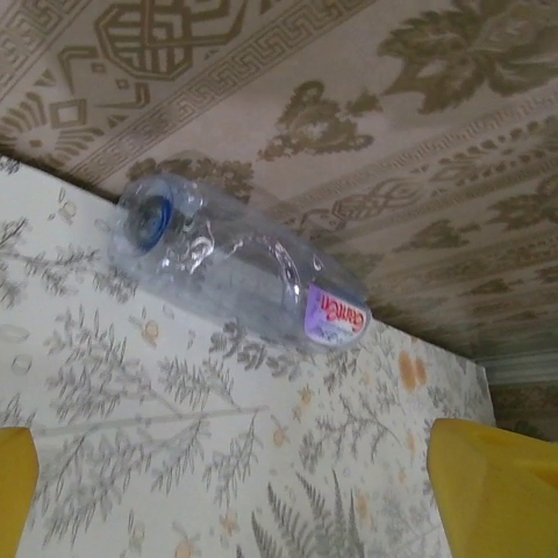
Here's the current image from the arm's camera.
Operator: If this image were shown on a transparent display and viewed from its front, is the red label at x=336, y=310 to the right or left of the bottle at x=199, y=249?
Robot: Right
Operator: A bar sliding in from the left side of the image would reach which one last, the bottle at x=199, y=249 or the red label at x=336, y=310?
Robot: The red label
